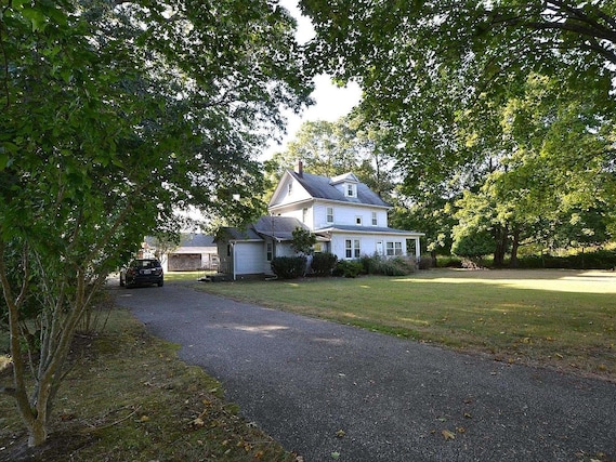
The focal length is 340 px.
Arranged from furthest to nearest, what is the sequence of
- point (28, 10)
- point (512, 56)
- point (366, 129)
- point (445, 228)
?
1. point (445, 228)
2. point (366, 129)
3. point (512, 56)
4. point (28, 10)

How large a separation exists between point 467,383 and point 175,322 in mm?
7148

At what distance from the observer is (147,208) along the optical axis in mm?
2914

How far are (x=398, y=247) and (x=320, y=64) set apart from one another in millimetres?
24712

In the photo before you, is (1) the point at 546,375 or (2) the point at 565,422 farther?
(1) the point at 546,375

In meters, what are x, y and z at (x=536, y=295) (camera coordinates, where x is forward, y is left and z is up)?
(11.77, -8.16, -2.32)

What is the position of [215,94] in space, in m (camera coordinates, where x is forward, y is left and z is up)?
(9.35, 2.51, 3.74)

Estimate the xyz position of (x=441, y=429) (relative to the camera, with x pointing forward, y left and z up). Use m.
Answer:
(3.17, -1.27, -1.89)

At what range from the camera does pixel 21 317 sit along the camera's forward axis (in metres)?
5.10

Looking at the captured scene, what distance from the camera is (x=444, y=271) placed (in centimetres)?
2844

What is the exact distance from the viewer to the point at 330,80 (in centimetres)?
710

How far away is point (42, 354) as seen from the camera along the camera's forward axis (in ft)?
9.74

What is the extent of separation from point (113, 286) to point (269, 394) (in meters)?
20.0

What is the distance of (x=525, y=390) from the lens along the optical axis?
397 centimetres

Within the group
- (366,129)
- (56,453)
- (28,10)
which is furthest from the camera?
(366,129)

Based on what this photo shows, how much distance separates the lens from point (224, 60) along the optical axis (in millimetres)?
5416

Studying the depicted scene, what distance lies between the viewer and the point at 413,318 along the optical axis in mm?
8243

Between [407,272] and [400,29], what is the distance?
20.2m

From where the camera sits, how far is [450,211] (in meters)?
32.3

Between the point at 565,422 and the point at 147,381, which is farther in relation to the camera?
the point at 147,381

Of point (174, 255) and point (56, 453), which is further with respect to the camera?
point (174, 255)

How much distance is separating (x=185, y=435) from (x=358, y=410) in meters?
1.73

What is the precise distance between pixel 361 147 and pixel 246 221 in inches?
1265
